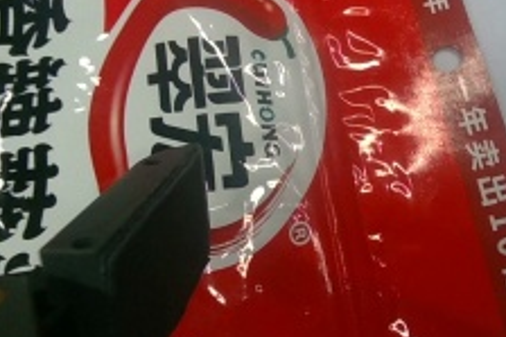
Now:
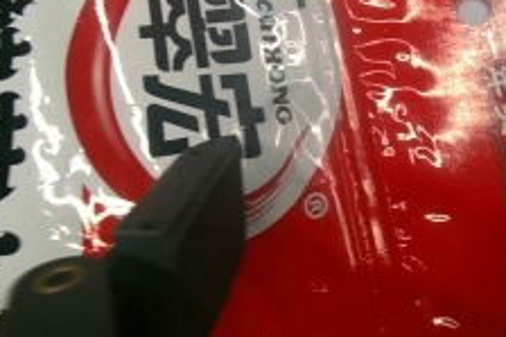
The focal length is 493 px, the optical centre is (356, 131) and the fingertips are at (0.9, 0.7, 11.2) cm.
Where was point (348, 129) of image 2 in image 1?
[330, 166]
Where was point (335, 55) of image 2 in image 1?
[321, 100]
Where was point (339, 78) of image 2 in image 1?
[324, 120]
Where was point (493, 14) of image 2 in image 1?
[464, 62]
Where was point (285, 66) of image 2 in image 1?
[275, 107]
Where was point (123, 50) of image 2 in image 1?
[134, 98]
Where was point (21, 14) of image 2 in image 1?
[55, 75]
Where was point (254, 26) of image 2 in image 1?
[248, 71]
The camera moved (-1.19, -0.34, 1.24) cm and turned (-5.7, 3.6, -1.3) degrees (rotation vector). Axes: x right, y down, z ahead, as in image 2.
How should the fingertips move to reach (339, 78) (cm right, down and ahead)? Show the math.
In image 1: (324, 120)
Lens distortion: small
Corrected for the turn = (324, 120) rotated by (5.7, -3.6, 1.3) degrees = (293, 69)
Parallax in x = 293 - 339 = -46 px
Pixels from centre = 293 - 356 = -63 px
Depth = (focal length * move right - pixels from centre * move ahead) / parallax = (493 * (-1.19) - (-63) * 1.24) / (-46) = (-586.67 - (-78.12)) / (-46) = -508.55 / (-46) = 11.1 cm
Right of the camera = (x - centre x) * depth / focal length = (339 - 356) * 11.1 / 493 = -0.4 cm
Down from the camera = (y - centre y) * depth / focal length = (78 - 131) * 11.1 / 493 = -1.2 cm
From the fingertips = (right, down, depth) - fingertips = (-0.4, -1.2, 11.1) - (0.9, 0.7, 11.2) = (-1.3, -1.9, -0.1) cm
Between the fingers? maybe
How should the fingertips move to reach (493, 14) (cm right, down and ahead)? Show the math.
In image 1: (464, 62)
Lens distortion: small
Corrected for the turn = (464, 62) rotated by (5.7, -3.6, 1.3) degrees = (436, 14)
Parallax in x = 436 - 493 = -57 px
Pixels from centre = 436 - 356 = 80 px
Depth = (focal length * move right - pixels from centre * move ahead) / parallax = (493 * (-1.19) - 80 * 1.24) / (-57) = (-586.67 - 99.2) / (-57) = -685.87 / (-57) = 12.0 cm
Right of the camera = (x - centre x) * depth / focal length = (493 - 356) * 12.0 / 493 = 3.3 cm
Down from the camera = (y - centre y) * depth / focal length = (14 - 131) * 12.0 / 493 = -2.8 cm
From the fingertips = (right, down, depth) - fingertips = (3.3, -2.8, 12.0) - (0.9, 0.7, 11.2) = (2.4, -3.5, 0.8) cm
Between the fingers? no
